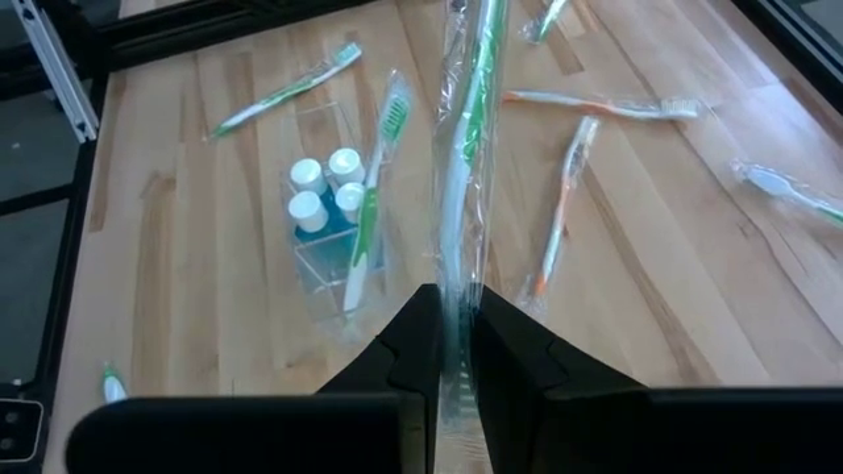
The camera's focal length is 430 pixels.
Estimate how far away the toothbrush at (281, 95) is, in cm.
47.3
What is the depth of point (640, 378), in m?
0.31
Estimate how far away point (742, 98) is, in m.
0.40
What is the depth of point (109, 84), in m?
0.53
